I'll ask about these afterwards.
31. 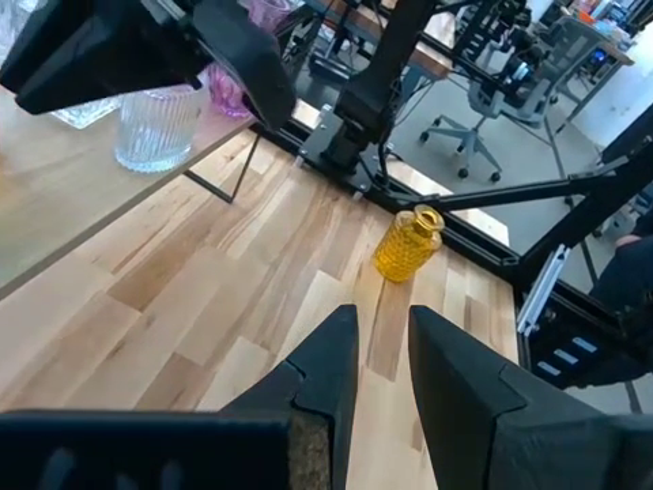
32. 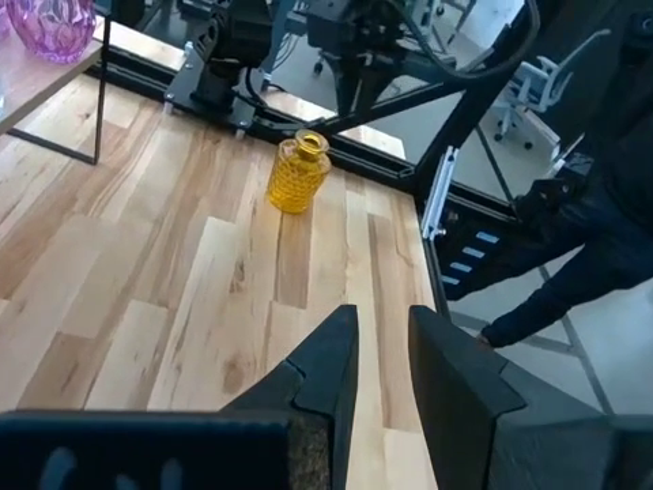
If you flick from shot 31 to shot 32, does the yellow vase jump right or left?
left
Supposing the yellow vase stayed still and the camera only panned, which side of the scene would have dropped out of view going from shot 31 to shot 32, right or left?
left
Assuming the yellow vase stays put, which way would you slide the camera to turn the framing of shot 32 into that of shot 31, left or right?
left
